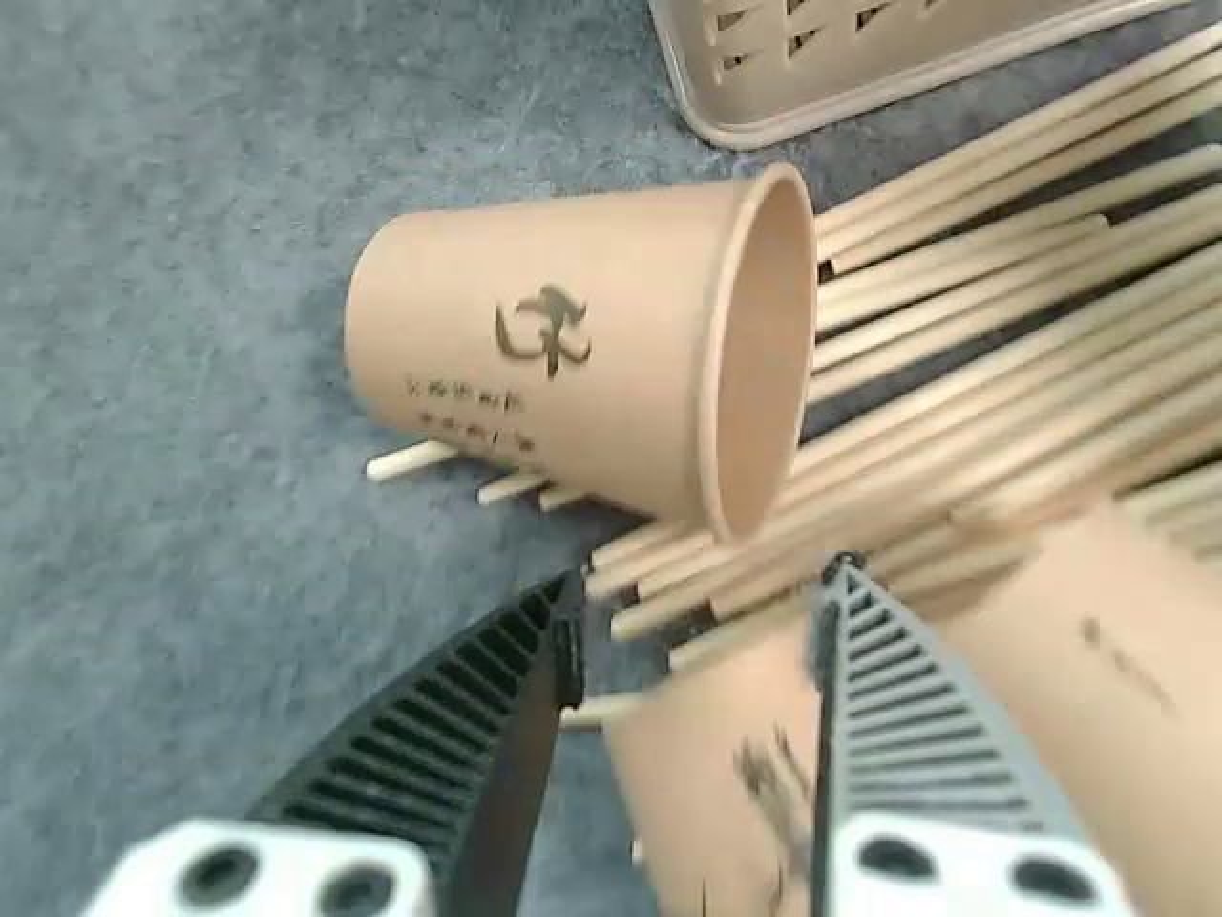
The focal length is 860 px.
The paper cup near (x=608, y=344) width? Answer in a sentence.
Measured across, the paper cup near (x=608, y=344) comes to 6.1 cm.

Quick question, how long is the paper cup near (x=608, y=344)? Answer in a sentence.
The estimated length of the paper cup near (x=608, y=344) is 10.4 cm.

Which is nearer to us in this shot, the paper cup near (x=608, y=344) or the tan basket near (x=766, y=71)? Answer in a sentence.
In the comparison between the paper cup near (x=608, y=344) and the tan basket near (x=766, y=71), the closer to the camera is the paper cup.

